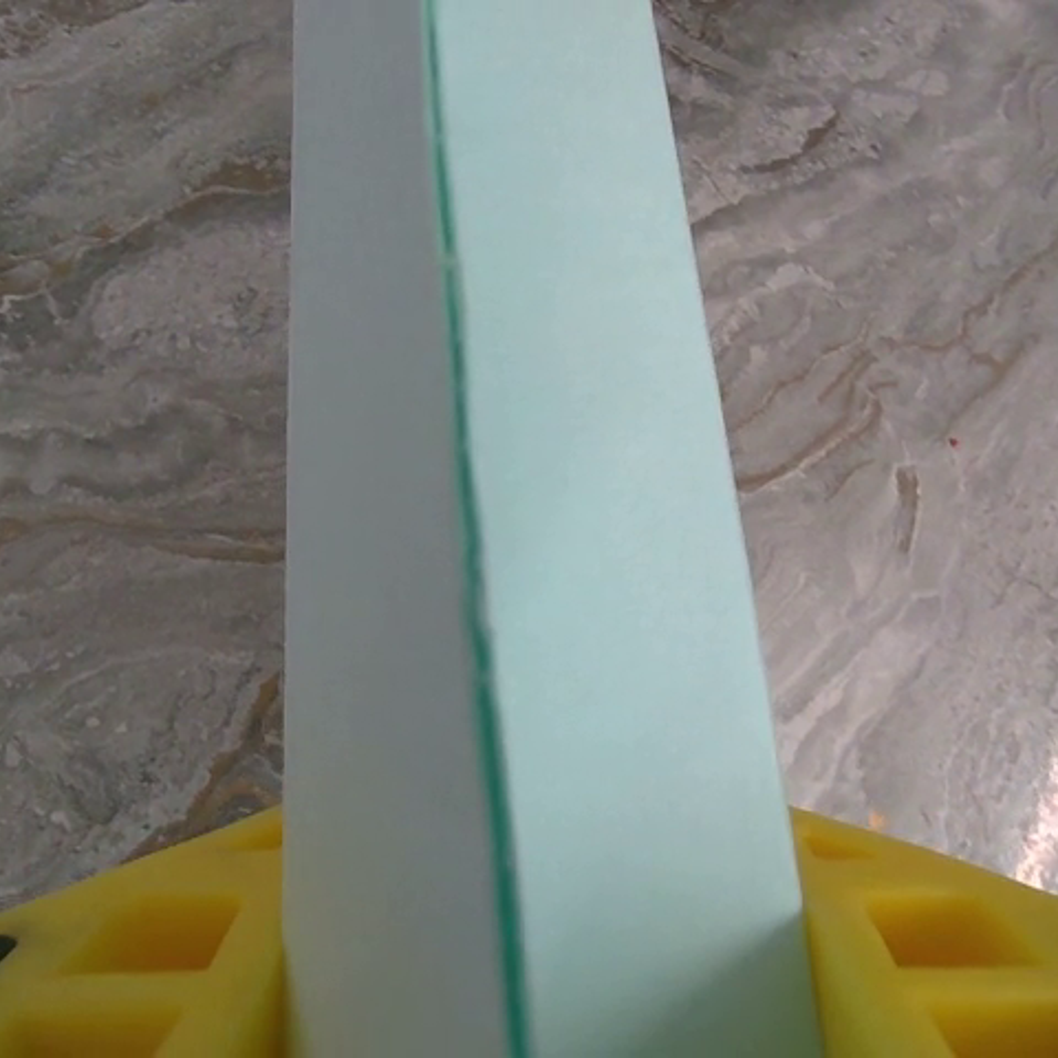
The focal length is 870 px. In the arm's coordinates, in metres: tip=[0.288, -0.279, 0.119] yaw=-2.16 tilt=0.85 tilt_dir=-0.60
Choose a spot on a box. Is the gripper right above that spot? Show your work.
Box: at (552, 508)
Going straight down, the gripper lands at: (551, 855)
Offset right in the picture ≈ 0.000 m
Offset up in the picture ≈ 0.025 m
Picture right, in the arm's axes = (cos(yaw), sin(yaw)) = (cos(-2.16), sin(-2.16)) = (-0.556, -0.831)
Picture up, in the arm's axes = (-sin(yaw), cos(yaw)) = (0.831, -0.556)
Move = offset right × picture right + offset up × picture up = 0.000 × (-0.556, -0.831) + 0.025 × (0.831, -0.556) = (0.021, -0.014) m
New position = tip + move = (0.288, -0.279) + (0.021, -0.014) = (0.309, -0.293) m
Distance to move = √(0.021² + (-0.014)²) = 0.025 m
Lined up (within 0.02 m)? 0.025 ≥ 0.02, so no
